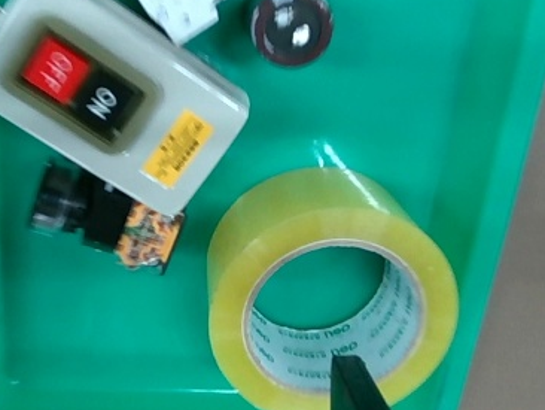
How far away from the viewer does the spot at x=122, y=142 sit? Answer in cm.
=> about 21.3 cm
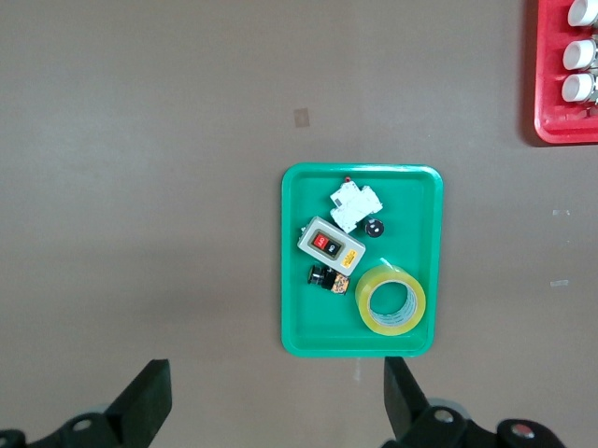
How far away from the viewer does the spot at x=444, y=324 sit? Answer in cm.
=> about 65.3 cm
